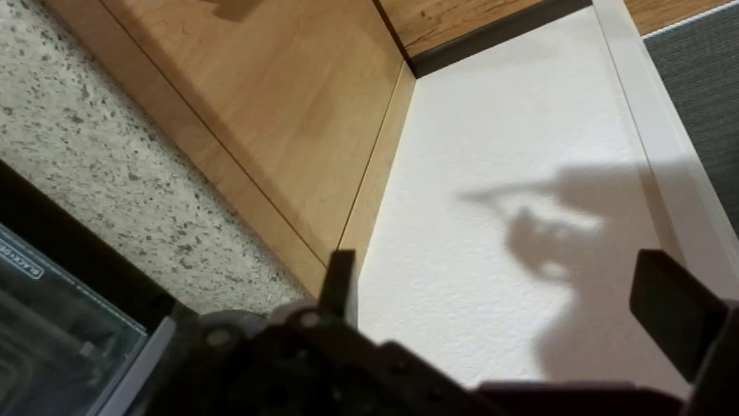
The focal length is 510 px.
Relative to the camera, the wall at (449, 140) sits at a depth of 84.6 centimetres.
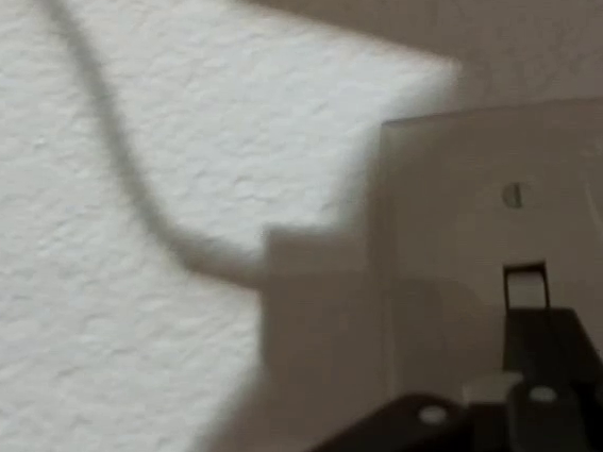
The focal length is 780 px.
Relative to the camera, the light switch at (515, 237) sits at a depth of 18.6 centimetres.
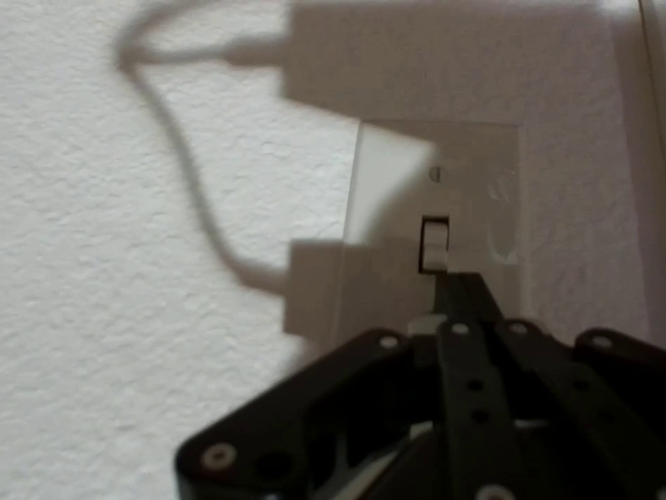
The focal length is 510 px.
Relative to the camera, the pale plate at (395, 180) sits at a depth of 20.0 centimetres.
